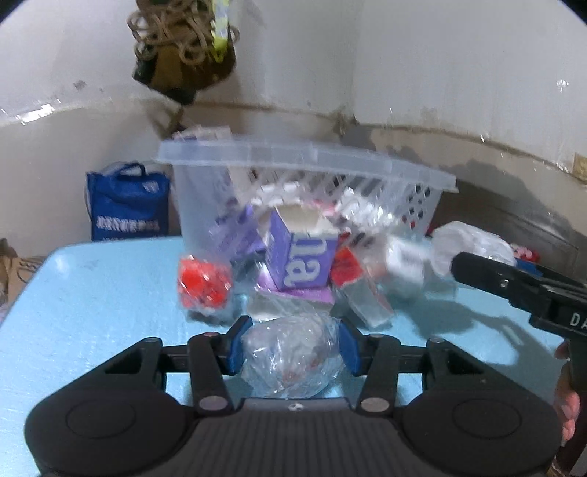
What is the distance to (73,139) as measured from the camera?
0.55m

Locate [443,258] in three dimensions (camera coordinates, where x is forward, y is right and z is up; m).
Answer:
(0.163, 0.100, 0.001)

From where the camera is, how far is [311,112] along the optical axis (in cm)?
107.3

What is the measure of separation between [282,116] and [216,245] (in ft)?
3.18

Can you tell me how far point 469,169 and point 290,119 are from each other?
2.449 ft

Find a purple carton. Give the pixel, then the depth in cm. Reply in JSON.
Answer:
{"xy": [301, 257], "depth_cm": 18.6}

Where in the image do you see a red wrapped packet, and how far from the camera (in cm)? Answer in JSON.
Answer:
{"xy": [204, 280], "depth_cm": 18.2}

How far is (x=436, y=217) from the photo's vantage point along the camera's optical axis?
926 mm

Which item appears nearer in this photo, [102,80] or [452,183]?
[452,183]

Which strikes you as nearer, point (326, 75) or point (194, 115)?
point (194, 115)

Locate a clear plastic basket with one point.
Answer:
[308,163]

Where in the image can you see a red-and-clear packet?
[352,272]

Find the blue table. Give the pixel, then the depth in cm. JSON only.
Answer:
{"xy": [92, 304], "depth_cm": 19.3}

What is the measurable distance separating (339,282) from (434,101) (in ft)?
3.67

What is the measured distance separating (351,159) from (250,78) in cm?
90.2

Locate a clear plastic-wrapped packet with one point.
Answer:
[289,352]

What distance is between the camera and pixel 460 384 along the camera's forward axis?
0.06 metres

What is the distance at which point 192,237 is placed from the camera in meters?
0.21

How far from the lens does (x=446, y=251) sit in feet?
0.53

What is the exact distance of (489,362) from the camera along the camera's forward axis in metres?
0.17

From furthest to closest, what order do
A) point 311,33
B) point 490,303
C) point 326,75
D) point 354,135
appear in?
1. point 354,135
2. point 326,75
3. point 311,33
4. point 490,303

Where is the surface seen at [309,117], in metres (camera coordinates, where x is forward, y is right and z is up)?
(1.076, 0.072, 0.623)

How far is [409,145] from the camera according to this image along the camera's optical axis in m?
1.03
